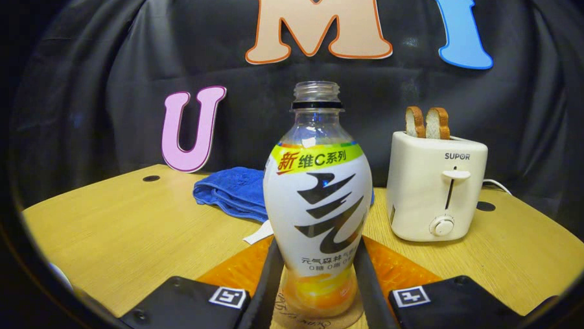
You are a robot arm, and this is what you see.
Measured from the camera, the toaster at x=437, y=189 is 22 cm away.
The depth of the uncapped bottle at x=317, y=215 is 9 cm.
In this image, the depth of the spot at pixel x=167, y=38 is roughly 52 cm.
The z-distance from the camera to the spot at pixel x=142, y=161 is 69 cm.
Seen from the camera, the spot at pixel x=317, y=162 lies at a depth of 9 cm.
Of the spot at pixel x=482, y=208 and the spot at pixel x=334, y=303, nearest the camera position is the spot at pixel x=334, y=303.
